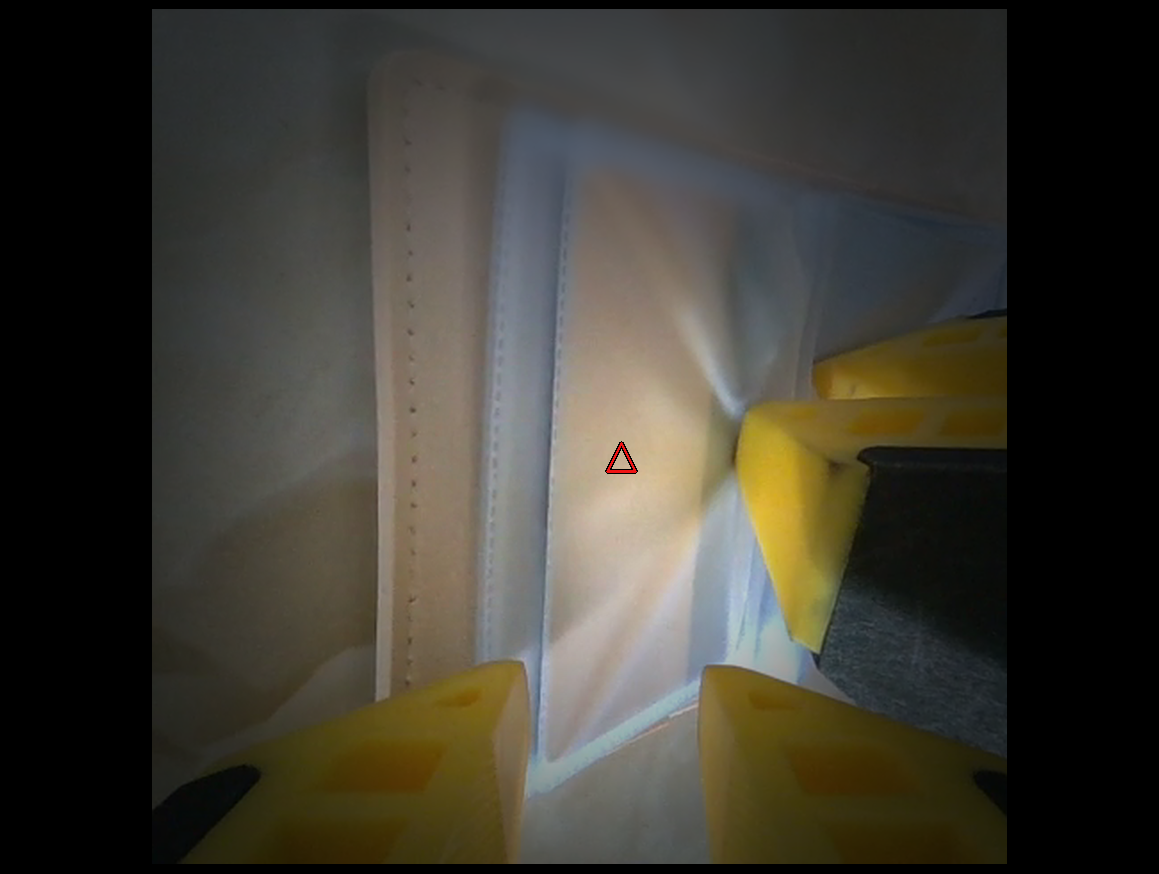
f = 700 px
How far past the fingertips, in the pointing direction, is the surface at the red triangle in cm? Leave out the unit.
2.7
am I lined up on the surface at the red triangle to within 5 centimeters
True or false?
true
